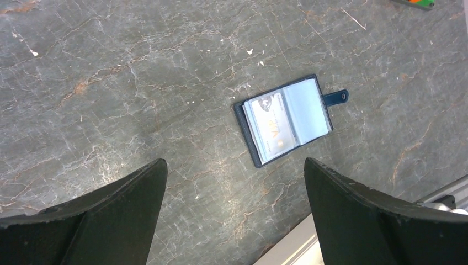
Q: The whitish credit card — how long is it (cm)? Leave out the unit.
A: 9.2
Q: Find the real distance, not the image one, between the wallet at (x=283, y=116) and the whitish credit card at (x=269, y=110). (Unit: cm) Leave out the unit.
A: 2.7
